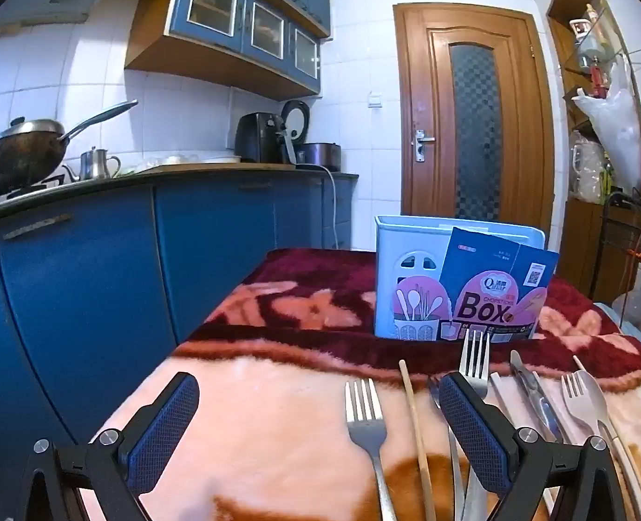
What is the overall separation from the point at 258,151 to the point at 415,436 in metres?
1.218

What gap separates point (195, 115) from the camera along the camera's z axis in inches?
45.17

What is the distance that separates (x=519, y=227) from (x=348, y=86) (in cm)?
158.0

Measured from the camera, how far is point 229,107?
1319 mm

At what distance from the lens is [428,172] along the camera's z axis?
1404mm

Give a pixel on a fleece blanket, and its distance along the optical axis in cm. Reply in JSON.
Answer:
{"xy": [258, 414], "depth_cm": 16.6}

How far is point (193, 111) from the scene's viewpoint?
3.708 ft

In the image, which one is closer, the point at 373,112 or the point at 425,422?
the point at 425,422

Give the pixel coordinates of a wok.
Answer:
[12, 155]

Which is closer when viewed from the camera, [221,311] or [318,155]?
[221,311]

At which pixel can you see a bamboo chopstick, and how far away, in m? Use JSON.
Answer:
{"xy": [419, 443], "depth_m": 0.136}

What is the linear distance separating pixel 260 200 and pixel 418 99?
3.510 ft

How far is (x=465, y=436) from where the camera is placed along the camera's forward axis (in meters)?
0.072

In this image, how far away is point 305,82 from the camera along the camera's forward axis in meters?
1.390

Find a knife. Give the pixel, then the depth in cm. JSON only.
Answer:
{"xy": [534, 392], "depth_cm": 15.7}

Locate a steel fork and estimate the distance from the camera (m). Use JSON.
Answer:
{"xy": [370, 434], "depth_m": 0.148}

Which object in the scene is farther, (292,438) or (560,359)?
(560,359)

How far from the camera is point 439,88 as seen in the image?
124.9 cm

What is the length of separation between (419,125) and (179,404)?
5.259 ft

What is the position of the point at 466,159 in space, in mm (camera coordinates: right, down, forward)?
(755, -549, 1304)

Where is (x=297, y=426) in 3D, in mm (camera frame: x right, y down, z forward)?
(-15, 102, 156)

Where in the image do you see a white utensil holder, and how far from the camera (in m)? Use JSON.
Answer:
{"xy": [401, 270], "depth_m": 0.244}

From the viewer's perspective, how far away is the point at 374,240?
1662 millimetres
